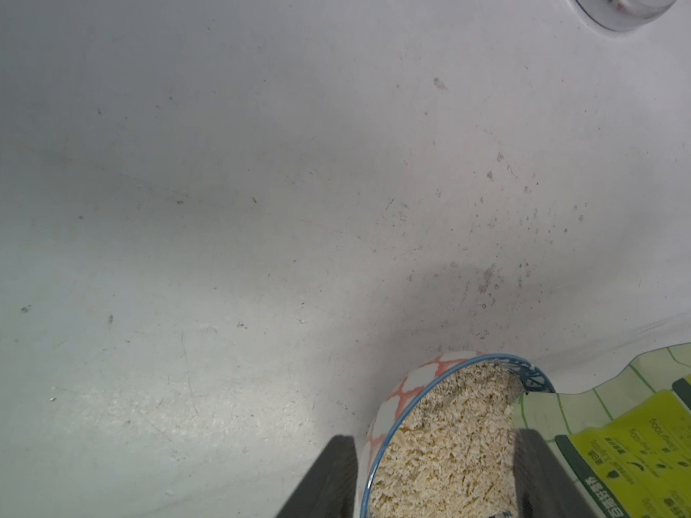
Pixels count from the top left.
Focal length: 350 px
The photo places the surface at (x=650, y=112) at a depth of 24.2 cm.
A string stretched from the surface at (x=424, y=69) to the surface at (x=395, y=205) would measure 7.0 cm.
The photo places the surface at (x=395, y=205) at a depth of 18.8 cm.
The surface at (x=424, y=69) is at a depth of 18.2 cm.
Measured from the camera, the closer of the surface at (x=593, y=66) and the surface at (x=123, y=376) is the surface at (x=123, y=376).
